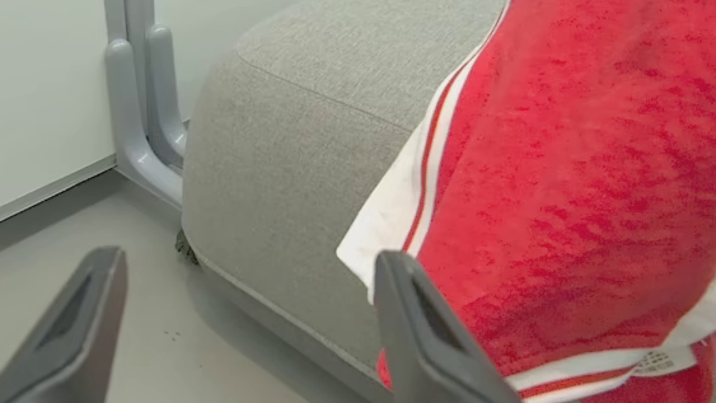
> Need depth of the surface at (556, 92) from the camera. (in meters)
Approximately 0.208 m
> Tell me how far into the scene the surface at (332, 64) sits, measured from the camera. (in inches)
Approximately 20.2 in
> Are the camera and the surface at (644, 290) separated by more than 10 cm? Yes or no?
Yes
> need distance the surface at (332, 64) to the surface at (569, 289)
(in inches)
Approximately 13.8 in
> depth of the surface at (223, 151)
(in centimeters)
Approximately 54.5 cm
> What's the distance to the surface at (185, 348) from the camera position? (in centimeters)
Approximately 66.0 cm
